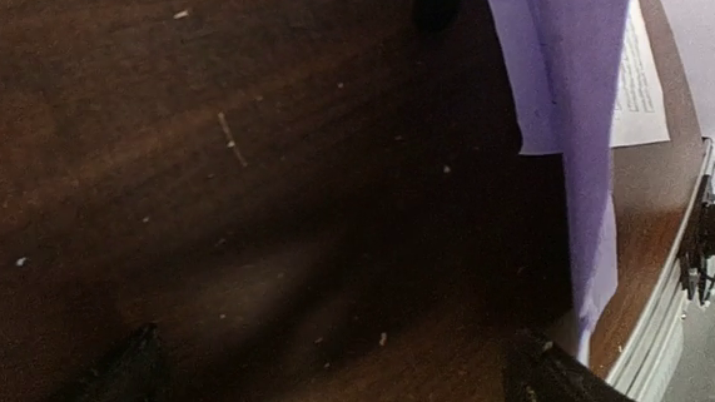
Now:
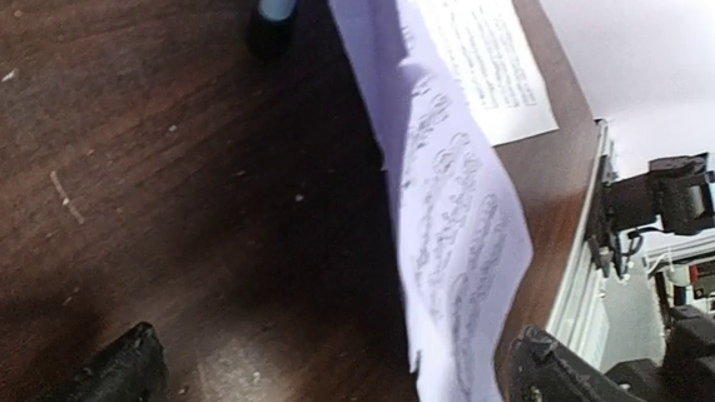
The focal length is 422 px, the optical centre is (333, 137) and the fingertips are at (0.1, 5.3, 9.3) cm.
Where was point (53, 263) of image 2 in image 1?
[211, 204]
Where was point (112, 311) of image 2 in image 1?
[262, 258]
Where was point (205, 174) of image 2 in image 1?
[366, 135]
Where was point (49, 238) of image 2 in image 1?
[209, 179]
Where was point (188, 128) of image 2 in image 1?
[354, 87]
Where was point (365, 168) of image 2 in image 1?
[505, 150]
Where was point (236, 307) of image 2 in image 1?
[380, 266]
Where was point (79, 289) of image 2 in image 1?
[234, 232]
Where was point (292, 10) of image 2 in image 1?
out of view
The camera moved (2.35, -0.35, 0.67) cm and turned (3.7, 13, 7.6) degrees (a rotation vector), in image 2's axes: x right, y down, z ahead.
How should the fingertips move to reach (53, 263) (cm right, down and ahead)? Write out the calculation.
Match in image 1: (211, 204)
Lens distortion: too large to triangulate
Estimated depth ≈ 10.2 cm
Right of the camera ≈ -8.3 cm
Down from the camera ≈ 3.7 cm
From the fingertips = (right, down, depth) - fingertips = (-8.3, 3.7, 10.2) - (0.1, 5.3, 9.3) = (-8.4, -1.6, 0.9) cm
Would the fingertips close on that exact spot? no
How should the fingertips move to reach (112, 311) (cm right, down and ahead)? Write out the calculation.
Match in image 1: (262, 258)
Lens distortion: too large to triangulate
Estimated depth ≈ 10.9 cm
Right of the camera ≈ -6.8 cm
Down from the camera ≈ 5.3 cm
From the fingertips = (right, down, depth) - fingertips = (-6.8, 5.3, 10.9) - (0.1, 5.3, 9.3) = (-6.9, 0.0, 1.6) cm
Would the fingertips close on that exact spot? no
